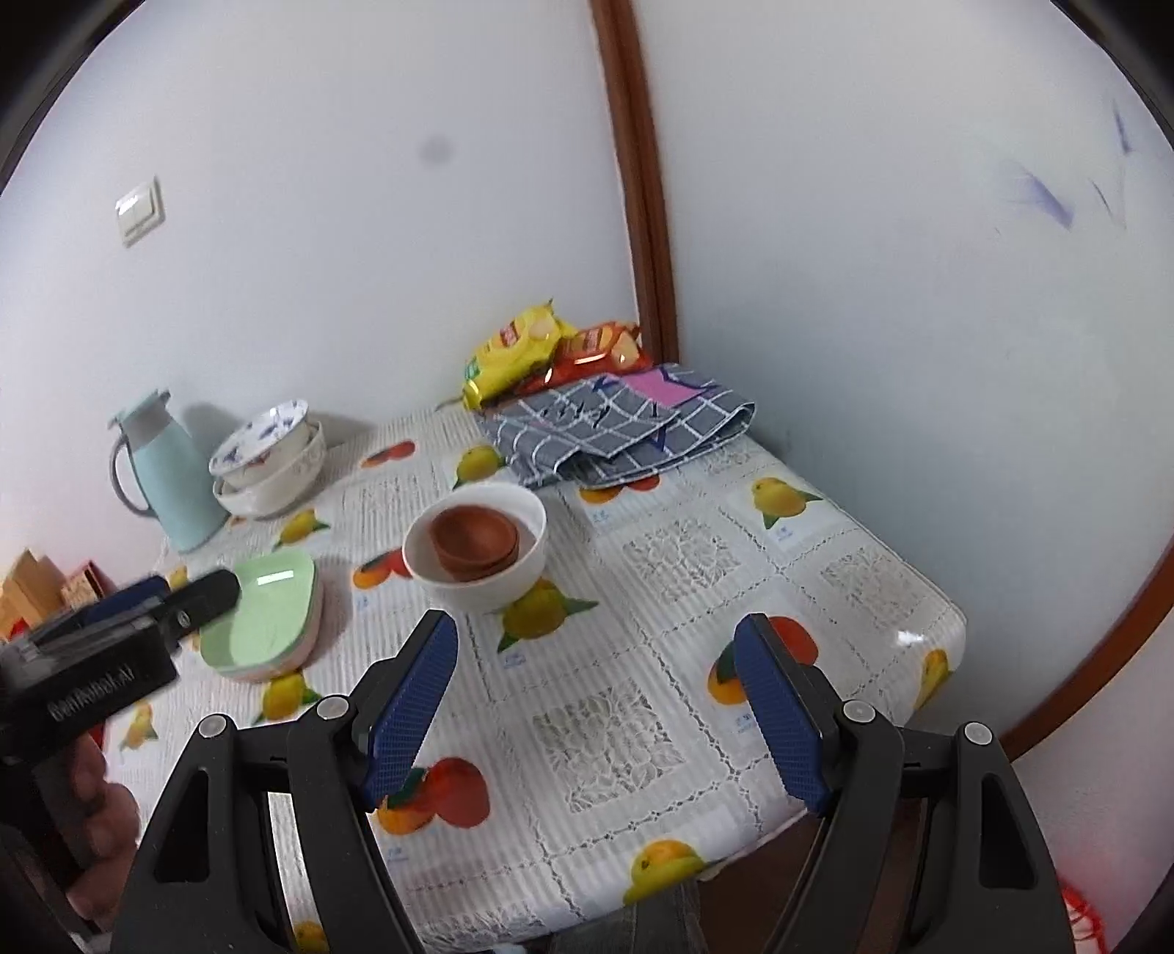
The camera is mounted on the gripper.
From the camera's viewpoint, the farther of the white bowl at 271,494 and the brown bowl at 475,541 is the white bowl.
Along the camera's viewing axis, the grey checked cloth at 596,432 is 0.496 m out.
